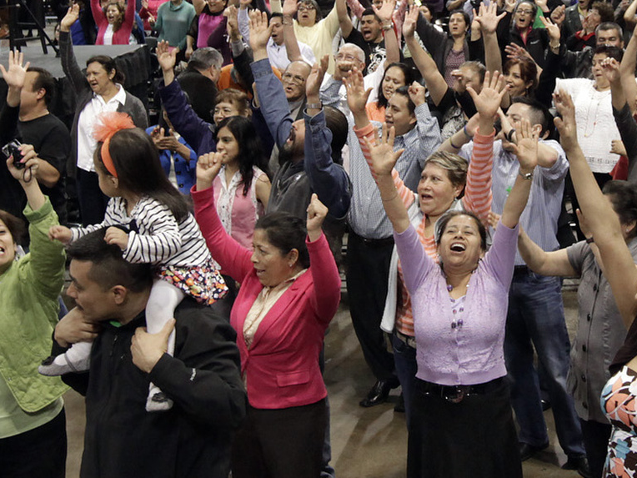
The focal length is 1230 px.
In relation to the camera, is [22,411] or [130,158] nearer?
[130,158]

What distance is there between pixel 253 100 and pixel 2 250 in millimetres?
4278

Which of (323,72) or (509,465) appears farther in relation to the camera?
(323,72)

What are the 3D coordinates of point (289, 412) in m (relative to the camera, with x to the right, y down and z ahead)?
(-0.10, 0.62, 4.43)

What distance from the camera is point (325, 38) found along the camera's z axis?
926 centimetres

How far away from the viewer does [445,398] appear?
4.22 metres

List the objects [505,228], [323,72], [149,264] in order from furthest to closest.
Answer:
[323,72], [505,228], [149,264]

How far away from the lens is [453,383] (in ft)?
13.7

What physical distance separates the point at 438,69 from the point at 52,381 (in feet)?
14.8

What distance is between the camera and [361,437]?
6244 mm

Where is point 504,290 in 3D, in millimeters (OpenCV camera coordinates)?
(639, 178, 4177)

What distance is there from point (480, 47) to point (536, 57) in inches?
18.3

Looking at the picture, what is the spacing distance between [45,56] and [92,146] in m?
4.11

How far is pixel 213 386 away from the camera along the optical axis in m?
3.31

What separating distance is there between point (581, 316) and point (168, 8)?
6.32 metres

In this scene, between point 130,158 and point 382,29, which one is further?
point 382,29

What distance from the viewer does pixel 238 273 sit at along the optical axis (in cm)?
465

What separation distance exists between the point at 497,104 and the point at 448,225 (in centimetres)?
52

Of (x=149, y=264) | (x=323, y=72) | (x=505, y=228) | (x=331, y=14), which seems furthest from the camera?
(x=331, y=14)

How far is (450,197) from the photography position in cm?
463

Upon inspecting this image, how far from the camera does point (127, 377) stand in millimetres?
3409

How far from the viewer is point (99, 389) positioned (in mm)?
3500

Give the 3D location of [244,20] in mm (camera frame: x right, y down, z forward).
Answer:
(-573, -1760, 10082)
